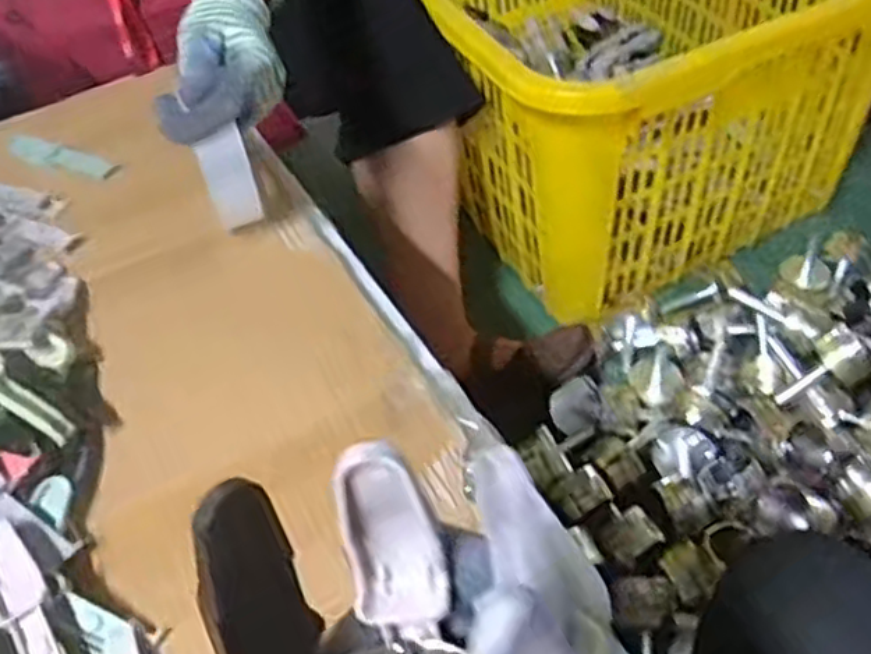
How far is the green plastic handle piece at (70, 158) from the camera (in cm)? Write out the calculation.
Opposite edges: (9, 143), (118, 171)
Real span ≈ 9.3 cm
Apparent span = √((118 − 9)² + (171 − 143)²) = 113 px
Focal length ≈ 860 px
Depth = focal length × real span / apparent span = 860 × 9.3 / 113 = 70.8 cm
